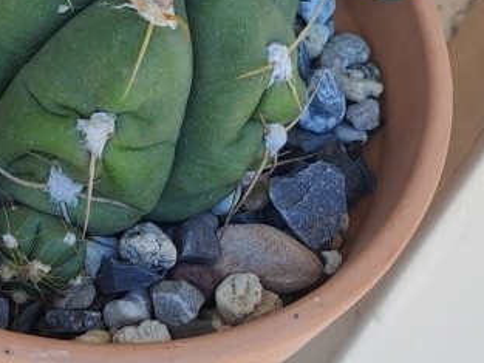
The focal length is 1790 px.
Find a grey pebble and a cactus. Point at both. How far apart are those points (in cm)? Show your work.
Grey pebble: at (268, 257), depth: about 35.3 cm
Cactus: at (102, 59), depth: about 31.0 cm
Gap across the image: about 5.1 cm
Depth gap = 35.3 - 31.0 = 4.3 cm
Total distance = sqrt(gap across the image^2 + depth gap^2) = sqrt(5.1^2 + 4.3^2) = 6.7 cm
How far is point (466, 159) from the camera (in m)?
0.46
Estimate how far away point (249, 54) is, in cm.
32.6
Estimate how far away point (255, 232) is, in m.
0.36
